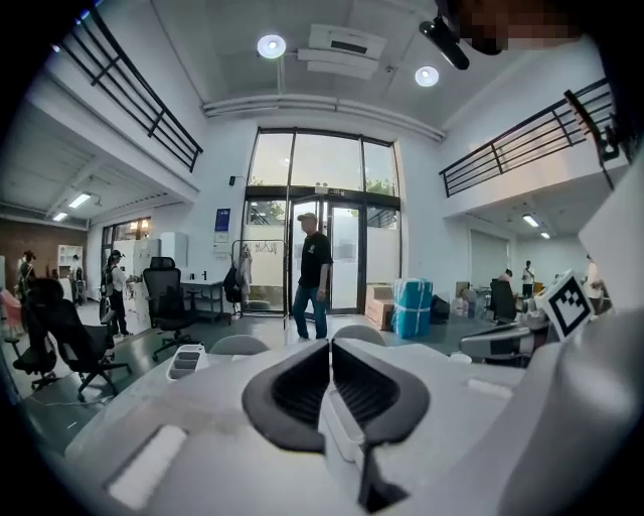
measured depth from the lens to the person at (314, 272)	1.81 meters.
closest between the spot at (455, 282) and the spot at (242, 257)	The spot at (242, 257).
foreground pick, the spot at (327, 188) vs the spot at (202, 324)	The spot at (202, 324).
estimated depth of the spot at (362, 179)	3.06 meters.
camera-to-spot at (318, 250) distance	1.77 meters.
